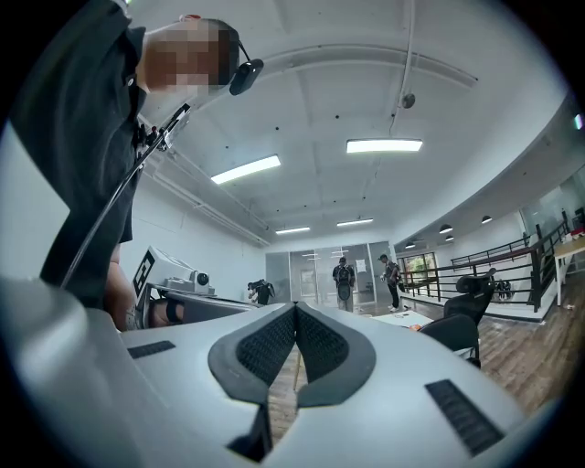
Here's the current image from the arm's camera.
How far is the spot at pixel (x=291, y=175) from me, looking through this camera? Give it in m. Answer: 3.305 metres
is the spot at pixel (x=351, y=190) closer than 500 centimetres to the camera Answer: yes
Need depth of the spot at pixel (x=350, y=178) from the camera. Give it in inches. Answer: 136.2 inches
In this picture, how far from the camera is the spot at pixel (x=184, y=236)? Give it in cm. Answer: 260.2 centimetres
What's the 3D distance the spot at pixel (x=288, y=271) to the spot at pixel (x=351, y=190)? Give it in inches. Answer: 151.5 inches
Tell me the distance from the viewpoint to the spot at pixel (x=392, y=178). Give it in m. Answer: 3.338 metres
